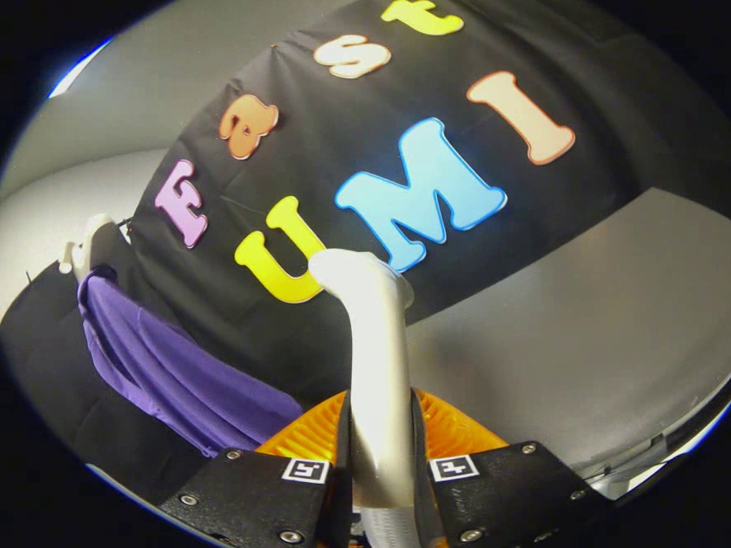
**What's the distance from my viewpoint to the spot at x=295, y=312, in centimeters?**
86.4

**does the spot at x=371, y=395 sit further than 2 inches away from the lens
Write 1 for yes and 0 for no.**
1

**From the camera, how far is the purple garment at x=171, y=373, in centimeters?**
25.0

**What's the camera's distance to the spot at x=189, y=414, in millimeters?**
260

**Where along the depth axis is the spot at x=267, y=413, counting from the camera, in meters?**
0.285

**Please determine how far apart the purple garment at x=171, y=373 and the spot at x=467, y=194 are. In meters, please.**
0.685

